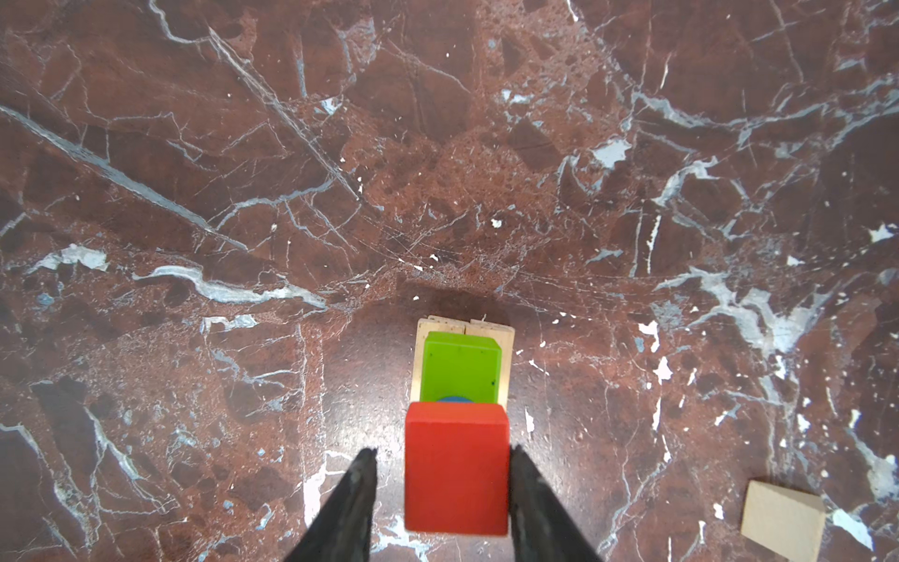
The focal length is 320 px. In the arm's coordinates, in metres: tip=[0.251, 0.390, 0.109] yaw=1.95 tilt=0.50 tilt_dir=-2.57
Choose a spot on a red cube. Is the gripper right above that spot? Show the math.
Red cube: pixel (457, 436)
Where the gripper would land: (434, 464)
Offset right in the picture ≈ 0.007 m
Offset up in the picture ≈ 0.010 m
Picture right, in the arm's axes = (cos(yaw), sin(yaw)) = (cos(1.95), sin(1.95)) = (-0.370, 0.929)
Picture up, in the arm's axes = (-sin(yaw), cos(yaw)) = (-0.929, -0.370)
Move = offset right · picture right + offset up · picture up = 0.007 · (-0.370, 0.929) + 0.010 · (-0.929, -0.370) = (-0.012, 0.003) m
Target = tip + move = (0.251, 0.390) + (-0.012, 0.003) = (0.239, 0.393) m
Distance to move = √((-0.012)² + 0.003²) = 0.012 m
Lined up (within 0.02 m)? 0.012 < 0.02, so yes
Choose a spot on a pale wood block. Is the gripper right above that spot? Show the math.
Pale wood block: pixel (784, 516)
Where the gripper would land: (434, 464)
Offset right in the picture ≈ 0.182 m
Offset up in the picture ≈ -0.066 m
Picture right, in the arm's axes = (cos(yaw), sin(yaw)) = (cos(1.95), sin(1.95)) = (-0.370, 0.929)
Picture up, in the arm's axes = (-sin(yaw), cos(yaw)) = (-0.929, -0.370)
Move = offset right · picture right + offset up · picture up = 0.182 · (-0.370, 0.929) + (-0.066) · (-0.929, -0.370) = (-0.006, 0.193) m
Target = tip + move = (0.251, 0.390) + (-0.006, 0.193) = (0.245, 0.583) m
Distance to move = √((-0.006)² + 0.193²) = 0.193 m
Lined up (within 0.02 m)? 0.193 ≥ 0.02, so no
